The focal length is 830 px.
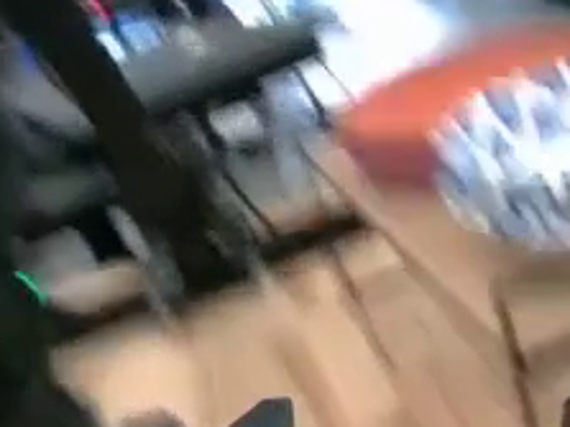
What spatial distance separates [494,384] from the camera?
1.936 feet

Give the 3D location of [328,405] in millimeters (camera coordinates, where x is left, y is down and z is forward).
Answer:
(-35, 150, 638)

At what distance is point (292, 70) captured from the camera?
4.368 feet

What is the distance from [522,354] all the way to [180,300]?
56.8 centimetres

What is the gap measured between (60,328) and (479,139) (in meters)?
0.530

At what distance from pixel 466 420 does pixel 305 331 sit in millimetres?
224

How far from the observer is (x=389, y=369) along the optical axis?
0.655 meters

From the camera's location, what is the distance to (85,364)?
33.31 inches

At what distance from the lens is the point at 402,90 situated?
0.640 m

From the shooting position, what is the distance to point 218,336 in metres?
0.805

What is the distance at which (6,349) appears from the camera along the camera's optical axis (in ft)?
1.505

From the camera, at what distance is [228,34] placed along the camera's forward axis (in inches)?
58.53

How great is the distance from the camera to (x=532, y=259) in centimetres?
43.3

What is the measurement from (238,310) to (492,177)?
1.608ft

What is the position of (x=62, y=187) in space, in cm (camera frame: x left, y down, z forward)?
(31.5, -3.4, 123.5)

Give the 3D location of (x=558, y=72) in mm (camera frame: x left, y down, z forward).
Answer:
(-170, -87, 508)
